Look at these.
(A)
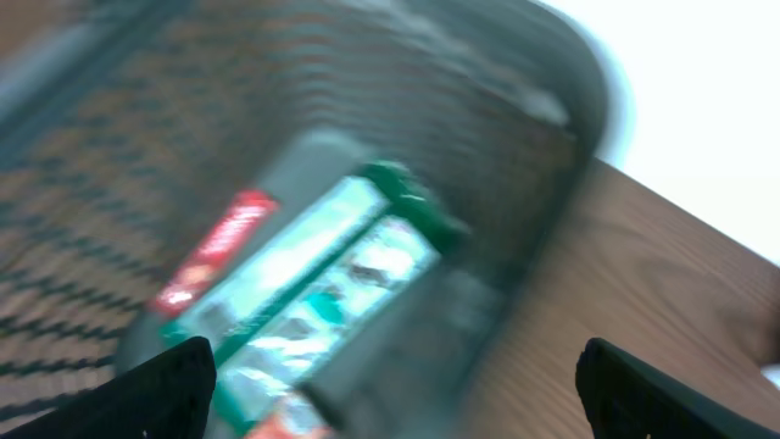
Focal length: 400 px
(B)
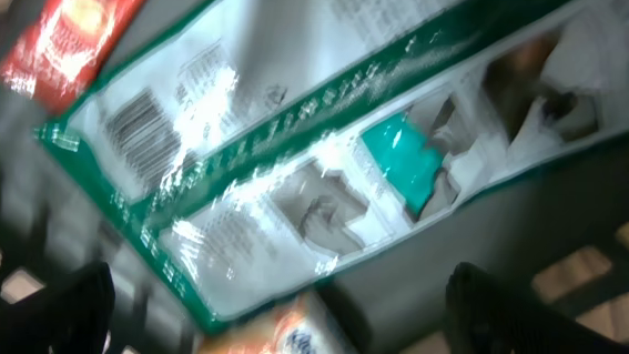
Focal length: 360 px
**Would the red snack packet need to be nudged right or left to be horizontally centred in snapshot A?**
Right

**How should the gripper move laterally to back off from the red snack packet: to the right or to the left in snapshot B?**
Right

